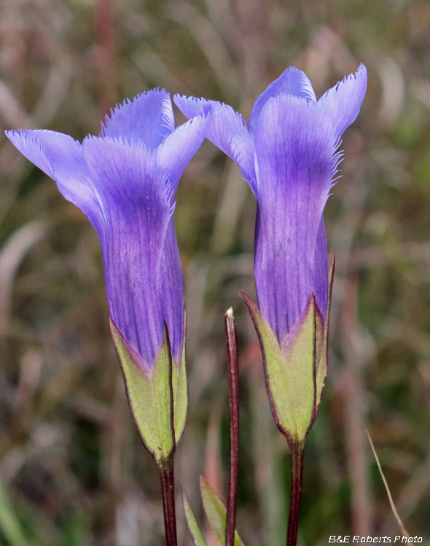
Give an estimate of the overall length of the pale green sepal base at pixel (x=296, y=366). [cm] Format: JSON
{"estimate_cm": 2.6}
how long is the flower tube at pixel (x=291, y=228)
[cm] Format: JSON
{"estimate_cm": 5.2}
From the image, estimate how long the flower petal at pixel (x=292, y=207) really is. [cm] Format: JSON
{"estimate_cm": 3.5}
